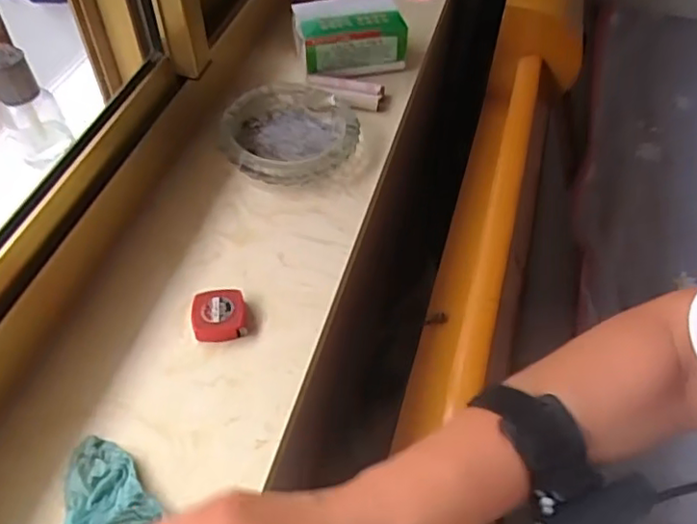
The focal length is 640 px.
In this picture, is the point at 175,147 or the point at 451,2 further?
the point at 451,2

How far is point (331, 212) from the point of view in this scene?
676mm

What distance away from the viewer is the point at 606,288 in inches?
51.27

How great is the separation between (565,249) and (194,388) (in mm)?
904

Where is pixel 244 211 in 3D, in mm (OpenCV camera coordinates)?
(-111, -54, 676)

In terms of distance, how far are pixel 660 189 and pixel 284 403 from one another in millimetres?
1212

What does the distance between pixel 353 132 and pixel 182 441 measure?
38.4 centimetres

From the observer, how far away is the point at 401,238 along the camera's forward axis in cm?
152.3

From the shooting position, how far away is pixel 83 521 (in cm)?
44.0

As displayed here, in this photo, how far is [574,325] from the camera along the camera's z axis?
50.02 inches

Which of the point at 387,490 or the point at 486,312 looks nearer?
the point at 387,490

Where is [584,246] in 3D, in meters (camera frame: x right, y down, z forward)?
(0.473, -0.032, 1.272)

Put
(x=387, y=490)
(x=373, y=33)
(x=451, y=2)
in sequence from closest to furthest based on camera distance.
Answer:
(x=387, y=490), (x=373, y=33), (x=451, y=2)

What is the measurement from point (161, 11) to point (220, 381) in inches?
14.73

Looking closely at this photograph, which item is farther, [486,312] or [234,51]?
[234,51]

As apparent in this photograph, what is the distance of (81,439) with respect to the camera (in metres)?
0.512

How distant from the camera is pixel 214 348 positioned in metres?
0.561

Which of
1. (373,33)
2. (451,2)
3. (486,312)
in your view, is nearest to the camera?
(486,312)

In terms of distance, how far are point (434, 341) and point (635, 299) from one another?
0.794 meters

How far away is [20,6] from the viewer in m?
2.152

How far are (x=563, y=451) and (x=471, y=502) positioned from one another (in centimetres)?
5.7

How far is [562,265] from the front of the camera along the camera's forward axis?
124.3cm

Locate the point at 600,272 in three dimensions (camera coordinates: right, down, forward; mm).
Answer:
(513, 21, 1295)
